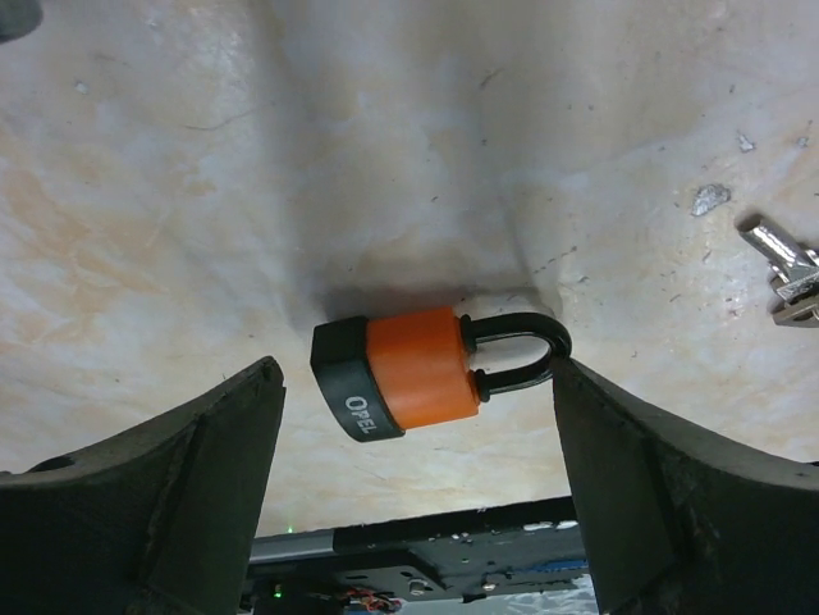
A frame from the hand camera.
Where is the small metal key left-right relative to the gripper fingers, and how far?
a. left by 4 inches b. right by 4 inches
b. right by 4 inches

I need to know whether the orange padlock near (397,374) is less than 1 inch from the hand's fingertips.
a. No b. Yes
b. Yes

